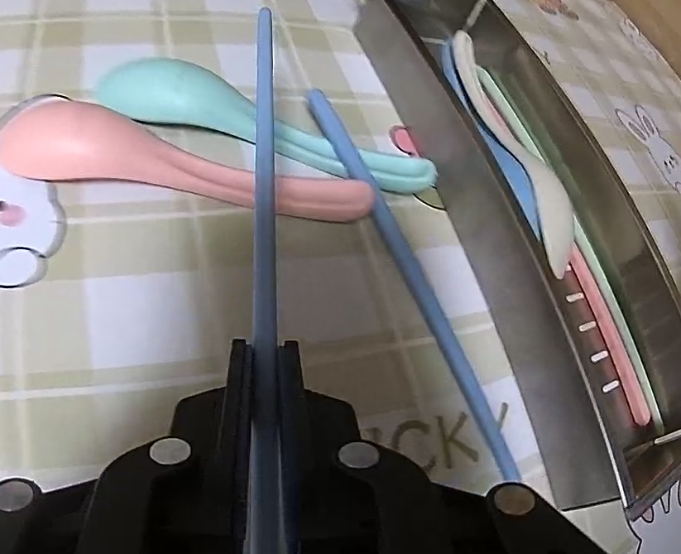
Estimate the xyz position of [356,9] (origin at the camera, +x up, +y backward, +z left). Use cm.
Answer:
(16.7, -29.0, -1.4)

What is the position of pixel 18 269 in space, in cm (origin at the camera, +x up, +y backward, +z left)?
(0.0, -14.6, 10.6)

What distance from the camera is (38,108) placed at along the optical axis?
16.5 cm

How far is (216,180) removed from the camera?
18.4 cm

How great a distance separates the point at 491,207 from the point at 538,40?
265 mm

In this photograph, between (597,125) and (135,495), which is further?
(597,125)

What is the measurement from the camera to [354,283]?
0.192 meters

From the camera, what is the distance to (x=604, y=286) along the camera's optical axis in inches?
9.29

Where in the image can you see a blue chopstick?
(264, 186)

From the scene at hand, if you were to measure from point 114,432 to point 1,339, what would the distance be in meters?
0.047

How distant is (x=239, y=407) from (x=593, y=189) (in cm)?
22.2

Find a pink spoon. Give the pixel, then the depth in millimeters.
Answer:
[134, 161], 172 millimeters

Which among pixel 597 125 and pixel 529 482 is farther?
pixel 597 125

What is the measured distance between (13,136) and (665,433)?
0.322 meters

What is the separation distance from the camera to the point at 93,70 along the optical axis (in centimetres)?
19.4

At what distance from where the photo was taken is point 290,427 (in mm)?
92

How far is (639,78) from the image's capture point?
1.447ft

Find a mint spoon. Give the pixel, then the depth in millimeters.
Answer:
(200, 108), 189 millimeters

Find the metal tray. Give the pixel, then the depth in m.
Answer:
(440, 137), 0.220 m

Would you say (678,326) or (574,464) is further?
(678,326)

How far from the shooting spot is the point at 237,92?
0.659ft
